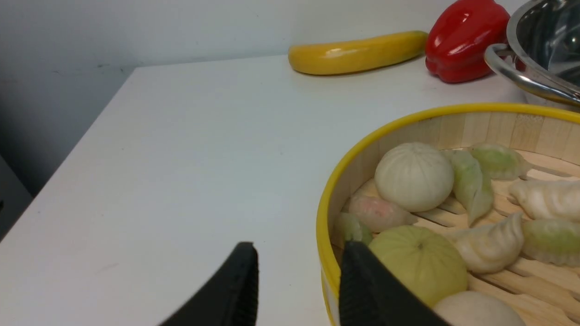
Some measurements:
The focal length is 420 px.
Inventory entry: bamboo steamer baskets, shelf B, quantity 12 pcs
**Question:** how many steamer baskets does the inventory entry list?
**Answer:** The entry lists 12 pcs.

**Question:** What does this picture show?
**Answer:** It shows a gripper's view of a white table with a basket of dumpling- and bun-like items, plus a red pepper, a long yellow object and a metal container.

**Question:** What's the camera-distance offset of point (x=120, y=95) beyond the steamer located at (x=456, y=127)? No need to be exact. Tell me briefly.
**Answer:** In this image, point (x=120, y=95) is behind the steamer located at (x=456, y=127) by roughly 18 cm.

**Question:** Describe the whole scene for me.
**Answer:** A white table holds a round, light wooden basket with a yellow rim, filled with pale and green dumpling- and bun-like items. Behind it are a long yellow object, a shiny red pepper and part of a shiny metal container with a handle. Two dark gripper fingers show at the bottom edge, and the left part of the table is empty.

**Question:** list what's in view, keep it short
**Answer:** Yellow-rimmed basket, dumpling- and bun-like items, long yellow object, red pepper, metal container, gripper fingers, white table.

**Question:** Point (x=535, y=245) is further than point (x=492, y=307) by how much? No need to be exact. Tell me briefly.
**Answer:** From the viewpoint, point (x=535, y=245) is farther than point (x=492, y=307) by approximately 5 cm.

